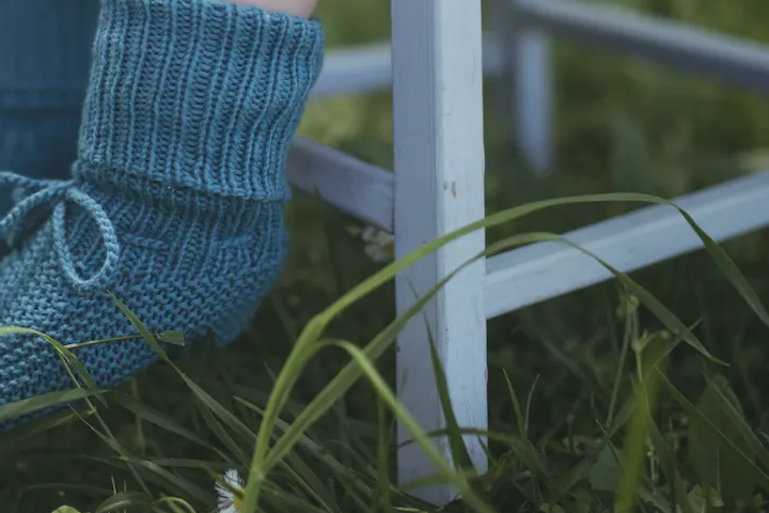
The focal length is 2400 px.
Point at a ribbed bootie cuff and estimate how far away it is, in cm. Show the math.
Location: (195, 91)
Edges: (90, 73), (304, 106)
Size in the image = sqrt((304 - 90)**2 + (106 - 73)**2) = 217 px
Real size ~ 6.0 cm
Depth = focal length * real size / size in the image = 2400 * 6.0 / 217 = 66.4 cm
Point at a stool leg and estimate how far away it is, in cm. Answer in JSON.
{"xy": [436, 149], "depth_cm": 66.0}
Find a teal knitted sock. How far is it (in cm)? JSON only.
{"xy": [134, 207], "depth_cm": 67.6}
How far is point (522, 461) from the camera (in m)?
0.66
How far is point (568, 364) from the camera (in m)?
0.73
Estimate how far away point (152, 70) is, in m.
0.66
